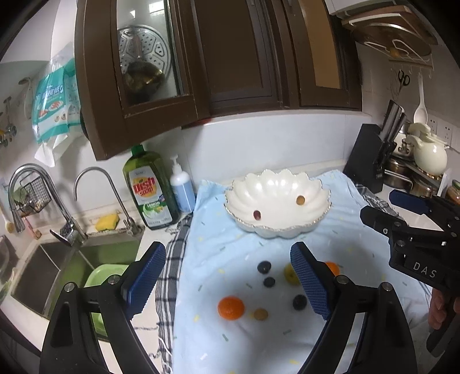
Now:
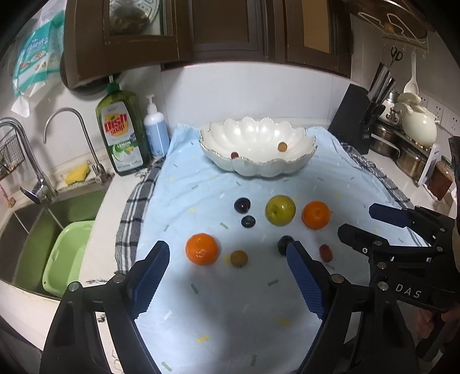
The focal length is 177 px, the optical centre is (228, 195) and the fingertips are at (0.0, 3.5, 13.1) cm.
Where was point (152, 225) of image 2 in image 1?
[187, 284]
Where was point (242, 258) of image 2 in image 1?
[263, 314]
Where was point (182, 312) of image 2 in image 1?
[215, 355]
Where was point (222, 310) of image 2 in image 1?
[246, 353]
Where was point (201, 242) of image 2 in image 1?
[230, 302]
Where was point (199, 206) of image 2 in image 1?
[227, 267]
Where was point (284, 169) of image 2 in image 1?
[302, 230]
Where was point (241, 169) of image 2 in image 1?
[263, 233]
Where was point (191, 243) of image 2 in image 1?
[222, 302]
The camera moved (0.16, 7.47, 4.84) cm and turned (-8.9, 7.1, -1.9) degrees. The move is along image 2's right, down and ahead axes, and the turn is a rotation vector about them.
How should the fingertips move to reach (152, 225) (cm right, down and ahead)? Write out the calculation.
In image 1: (187, 284)
Lens distortion: too large to triangulate
Depth by eye ≈ 27.8 cm
Right of the camera ≈ -12.8 cm
Down from the camera ≈ 5.0 cm
From the fingertips = (right, down, depth) - fingertips = (-12.8, 5.0, 27.8) - (0.0, 3.5, 13.1) = (-12.8, 1.5, 14.7) cm
Between the fingers? no
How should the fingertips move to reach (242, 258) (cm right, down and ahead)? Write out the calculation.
In image 1: (263, 314)
Lens distortion: too large to triangulate
Depth by eye ≈ 22.1 cm
Right of the camera ≈ 1.9 cm
Down from the camera ≈ 8.2 cm
From the fingertips = (right, down, depth) - fingertips = (1.9, 8.2, 22.1) - (0.0, 3.5, 13.1) = (1.9, 4.7, 9.0) cm
Between the fingers? no
